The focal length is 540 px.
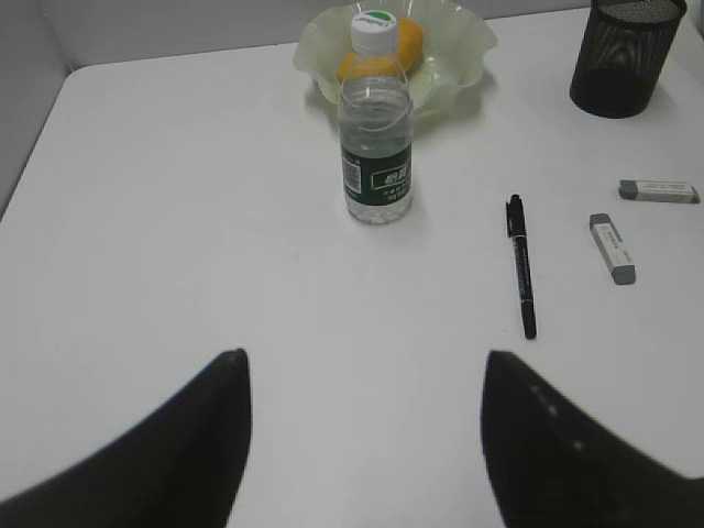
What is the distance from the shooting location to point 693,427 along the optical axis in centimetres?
34.4

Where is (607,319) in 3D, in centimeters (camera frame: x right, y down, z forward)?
(18.7, 5.5, 40.0)

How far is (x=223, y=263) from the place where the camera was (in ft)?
1.507

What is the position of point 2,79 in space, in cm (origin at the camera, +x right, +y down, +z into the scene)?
(-34.7, -16.3, 54.2)

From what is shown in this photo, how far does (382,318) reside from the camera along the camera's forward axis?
41.3 centimetres

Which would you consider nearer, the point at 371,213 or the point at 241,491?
the point at 241,491

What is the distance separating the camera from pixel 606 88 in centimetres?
53.1

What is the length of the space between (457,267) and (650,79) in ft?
0.909

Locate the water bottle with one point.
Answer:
(375,132)

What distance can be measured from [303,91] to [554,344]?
15.49 inches

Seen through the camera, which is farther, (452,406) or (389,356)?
(389,356)

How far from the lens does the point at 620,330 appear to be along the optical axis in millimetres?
393

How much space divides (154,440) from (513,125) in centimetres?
53.2

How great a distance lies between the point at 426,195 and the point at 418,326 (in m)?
0.142

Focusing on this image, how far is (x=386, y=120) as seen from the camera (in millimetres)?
402

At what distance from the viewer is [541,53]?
0.638m

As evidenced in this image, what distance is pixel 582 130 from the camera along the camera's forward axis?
1.777 ft
